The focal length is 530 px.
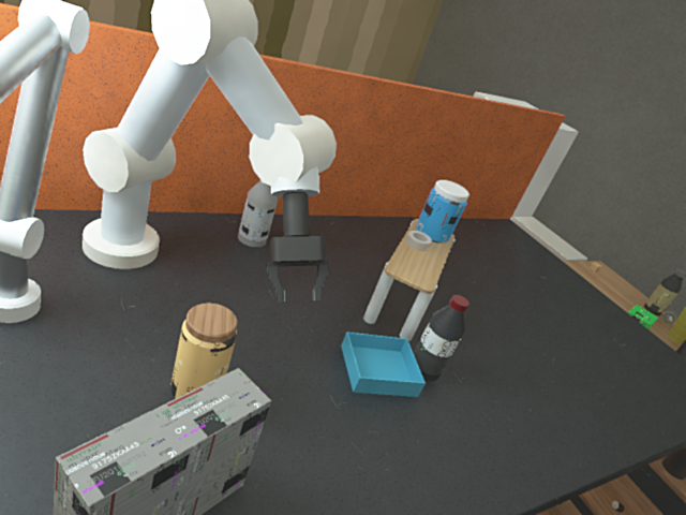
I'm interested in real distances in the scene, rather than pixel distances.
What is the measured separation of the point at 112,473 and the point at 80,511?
0.120ft

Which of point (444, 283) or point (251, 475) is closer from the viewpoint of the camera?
point (251, 475)

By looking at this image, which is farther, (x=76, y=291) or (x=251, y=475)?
(x=76, y=291)

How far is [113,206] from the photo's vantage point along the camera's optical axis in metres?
0.91

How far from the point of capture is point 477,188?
159.9 centimetres

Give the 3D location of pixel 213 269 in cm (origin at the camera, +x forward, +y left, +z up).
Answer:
(103.2, 25.1, -2.4)

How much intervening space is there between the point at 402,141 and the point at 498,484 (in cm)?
84.7

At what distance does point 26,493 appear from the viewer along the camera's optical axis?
587 millimetres

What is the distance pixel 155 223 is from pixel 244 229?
18.2 centimetres

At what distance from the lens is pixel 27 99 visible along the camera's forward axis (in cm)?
68.5

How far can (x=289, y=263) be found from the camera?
83.3cm

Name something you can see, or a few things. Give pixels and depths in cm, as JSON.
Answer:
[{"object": "bottle", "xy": [257, 215], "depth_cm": 110.2}, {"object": "tray", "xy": [382, 365], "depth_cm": 94.4}, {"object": "jar", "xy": [204, 348], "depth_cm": 68.6}]

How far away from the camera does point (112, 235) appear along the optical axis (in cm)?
93.7

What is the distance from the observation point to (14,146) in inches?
27.37

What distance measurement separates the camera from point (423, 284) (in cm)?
96.3

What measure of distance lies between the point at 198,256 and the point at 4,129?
1.296 feet

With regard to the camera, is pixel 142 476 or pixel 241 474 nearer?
pixel 142 476

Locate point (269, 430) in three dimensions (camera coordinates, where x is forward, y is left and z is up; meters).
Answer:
(0.756, 0.104, -0.246)
